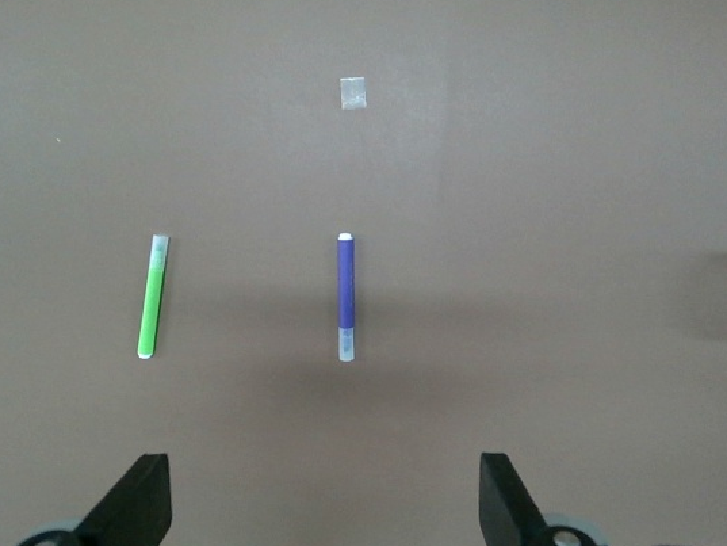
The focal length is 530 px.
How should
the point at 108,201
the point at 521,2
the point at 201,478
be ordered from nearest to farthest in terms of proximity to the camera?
the point at 521,2 < the point at 108,201 < the point at 201,478

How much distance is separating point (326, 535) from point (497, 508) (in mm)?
518

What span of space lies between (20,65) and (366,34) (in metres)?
0.349

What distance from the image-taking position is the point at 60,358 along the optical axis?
1.850ft

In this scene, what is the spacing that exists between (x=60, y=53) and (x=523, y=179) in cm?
48.0

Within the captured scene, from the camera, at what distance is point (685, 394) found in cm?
55.0

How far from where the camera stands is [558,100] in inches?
20.08

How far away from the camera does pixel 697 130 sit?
0.510 m

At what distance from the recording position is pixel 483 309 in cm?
54.3

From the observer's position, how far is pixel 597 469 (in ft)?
1.853

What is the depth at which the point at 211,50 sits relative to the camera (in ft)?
1.680

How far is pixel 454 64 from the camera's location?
508 millimetres

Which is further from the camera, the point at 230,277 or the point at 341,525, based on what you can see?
the point at 341,525

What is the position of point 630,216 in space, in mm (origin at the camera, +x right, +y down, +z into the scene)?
(267, -57, 525)

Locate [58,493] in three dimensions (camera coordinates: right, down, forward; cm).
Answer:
(-34.4, 25.0, 58.8)

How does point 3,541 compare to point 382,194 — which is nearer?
point 382,194

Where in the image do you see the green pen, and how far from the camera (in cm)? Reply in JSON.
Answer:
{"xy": [155, 298], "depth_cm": 54.4}

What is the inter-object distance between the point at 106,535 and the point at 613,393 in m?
0.546

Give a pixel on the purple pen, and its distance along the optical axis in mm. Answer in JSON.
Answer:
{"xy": [345, 298], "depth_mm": 536}
